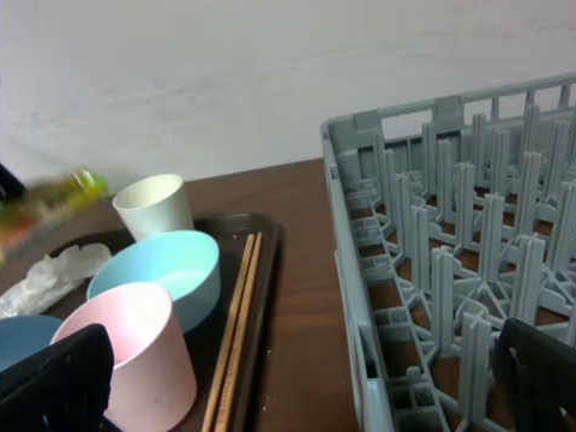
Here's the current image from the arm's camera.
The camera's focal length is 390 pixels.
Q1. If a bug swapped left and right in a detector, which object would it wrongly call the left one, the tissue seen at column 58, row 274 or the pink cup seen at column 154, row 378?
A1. the pink cup

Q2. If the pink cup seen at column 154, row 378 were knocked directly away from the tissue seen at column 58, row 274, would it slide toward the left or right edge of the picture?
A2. right

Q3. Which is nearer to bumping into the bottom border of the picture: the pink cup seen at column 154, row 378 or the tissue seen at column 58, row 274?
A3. the pink cup

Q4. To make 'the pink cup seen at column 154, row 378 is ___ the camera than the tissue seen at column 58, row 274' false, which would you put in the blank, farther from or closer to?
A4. farther from

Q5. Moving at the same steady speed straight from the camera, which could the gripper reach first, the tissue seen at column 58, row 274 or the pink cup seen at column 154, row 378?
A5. the pink cup

